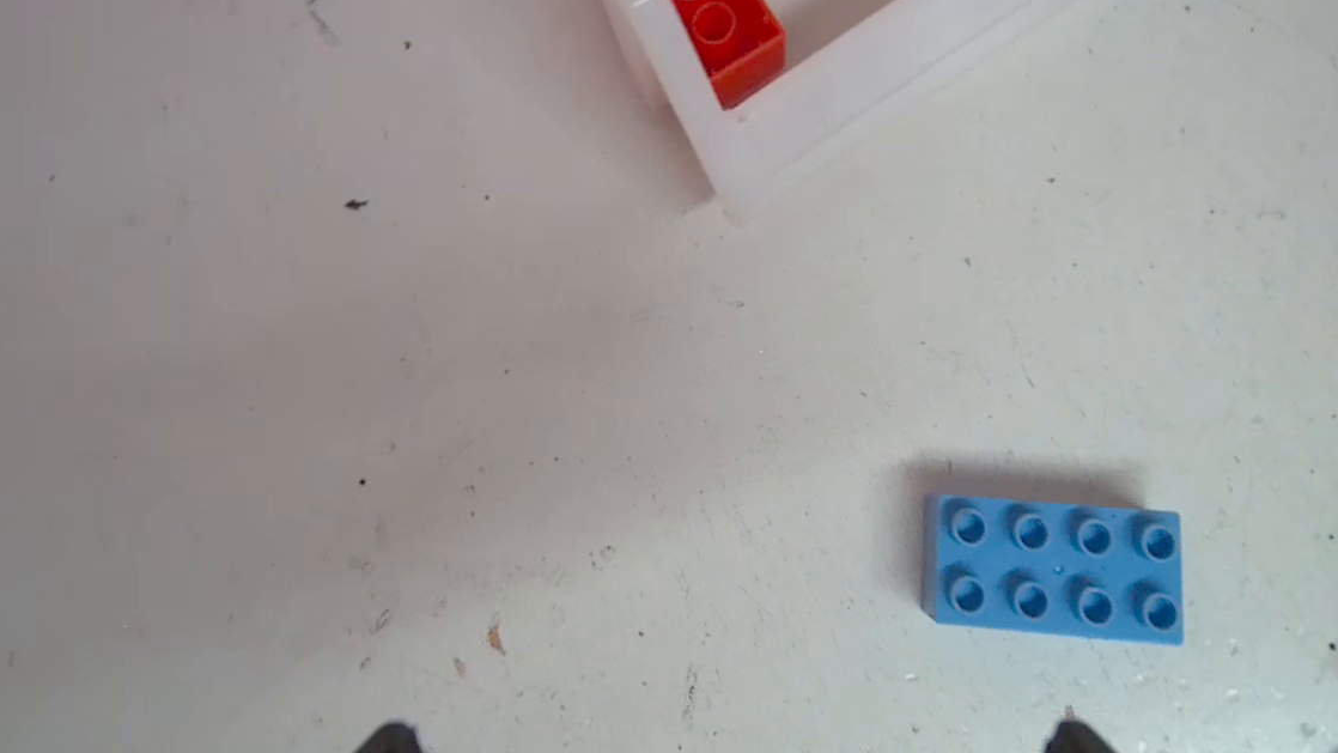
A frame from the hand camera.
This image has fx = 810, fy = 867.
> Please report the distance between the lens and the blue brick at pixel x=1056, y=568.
~0.212 metres
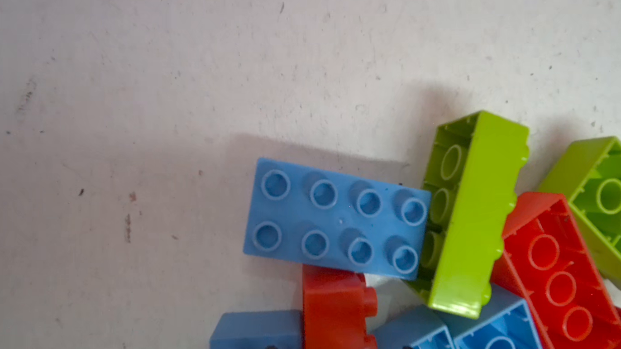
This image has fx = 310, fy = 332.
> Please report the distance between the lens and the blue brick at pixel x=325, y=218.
~0.106 metres
